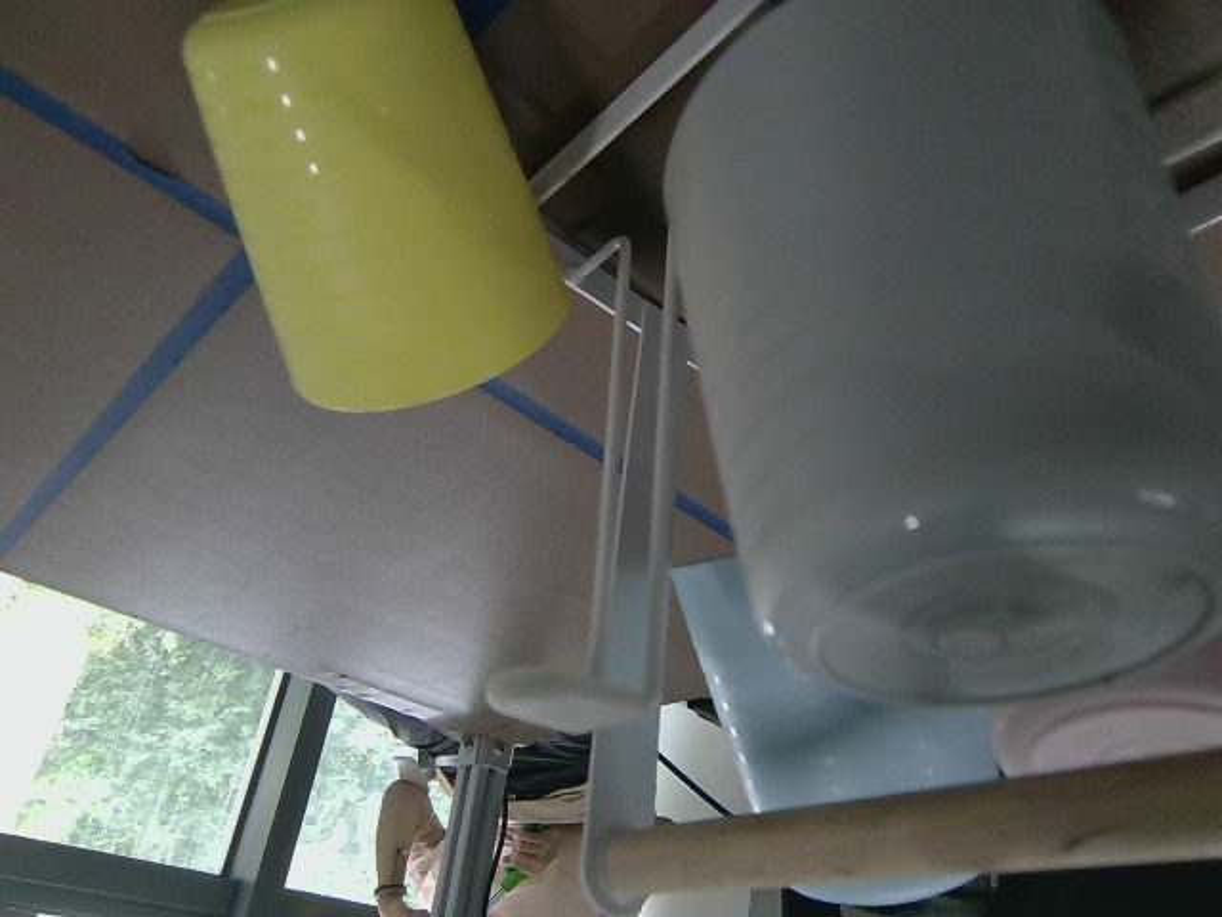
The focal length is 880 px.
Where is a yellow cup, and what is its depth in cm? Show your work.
Location: (409, 277)
Endpoints: (242, 232), (507, 139)
Apparent size = √((507 − 242)² + (232 − 139)²) = 281 px
Physical size ≈ 6.2 cm
Distance = focal length × physical size / apparent size = 880 × 6.2 / 281 = 19.4 cm
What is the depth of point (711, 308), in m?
0.124
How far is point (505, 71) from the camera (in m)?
0.226
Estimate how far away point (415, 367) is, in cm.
19.5
